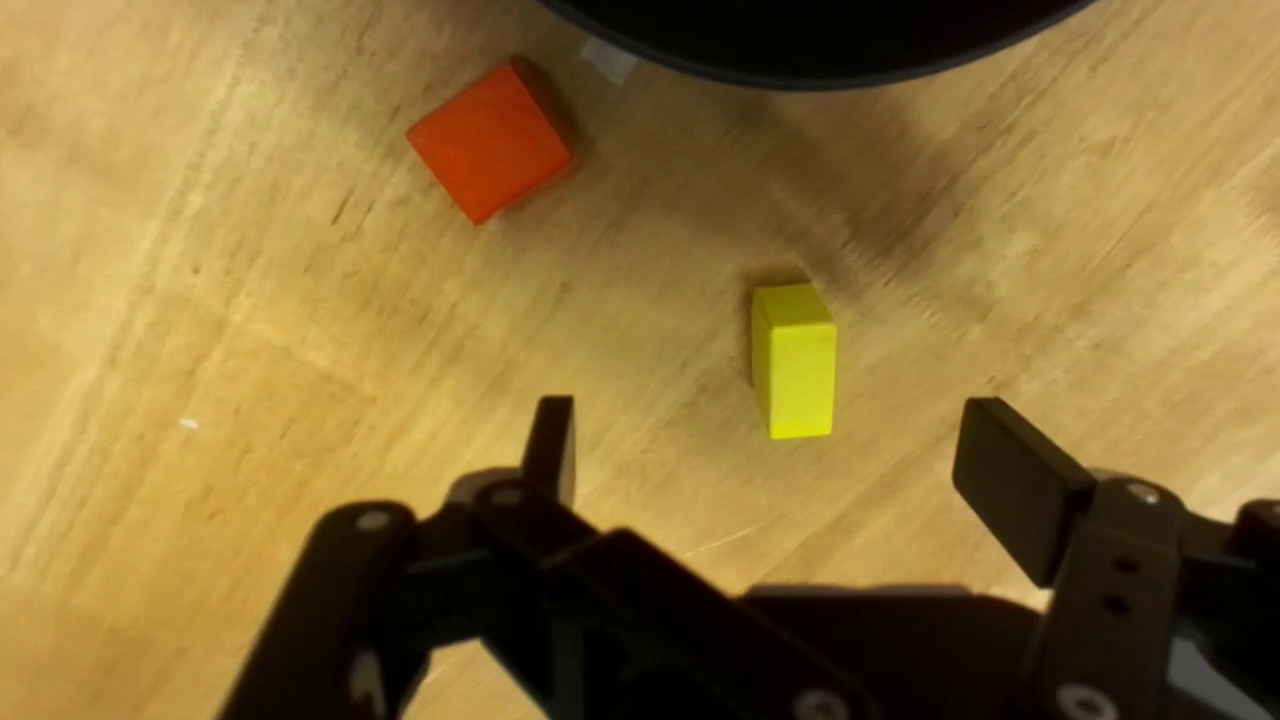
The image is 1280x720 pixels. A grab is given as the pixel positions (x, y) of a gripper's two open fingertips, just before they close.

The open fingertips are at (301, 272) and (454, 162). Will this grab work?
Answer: No

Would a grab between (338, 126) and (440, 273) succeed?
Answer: No

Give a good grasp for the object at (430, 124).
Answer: [[414, 192], [586, 76]]

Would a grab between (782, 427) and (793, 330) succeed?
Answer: No

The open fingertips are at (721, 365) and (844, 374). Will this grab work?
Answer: Yes

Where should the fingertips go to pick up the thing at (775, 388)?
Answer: [[715, 351], [855, 345]]

